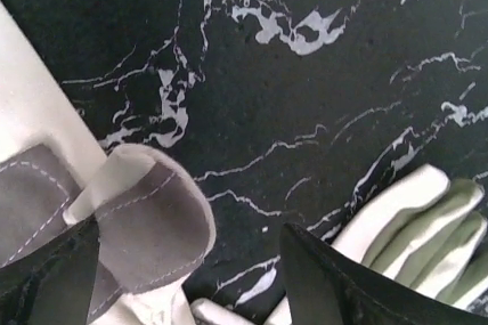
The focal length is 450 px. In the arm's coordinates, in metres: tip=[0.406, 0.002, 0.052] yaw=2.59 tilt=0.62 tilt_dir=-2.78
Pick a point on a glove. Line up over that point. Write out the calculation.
Glove: at (419, 234)
Going straight down, the gripper lands at: (149, 184)
Offset right in the picture ≈ 0.146 m
Offset up in the picture ≈ -0.048 m
Picture right, in the arm's axes = (cos(yaw), sin(yaw)) = (cos(2.59), sin(2.59)) = (-0.852, 0.524)
Picture up, in the arm's axes = (-sin(yaw), cos(yaw)) = (-0.524, -0.852)
Move = offset right × picture right + offset up × picture up = 0.146 × (-0.852, 0.524) + (-0.048) × (-0.524, -0.852) = (-0.099, 0.117) m
Target = tip + move = (0.406, 0.002) + (-0.099, 0.117) = (0.307, 0.119) m
Distance to move = √((-0.099)² + 0.117²) = 0.153 m
Lined up to begin with (within 0.02 m)? 0.153 ≥ 0.02, so no
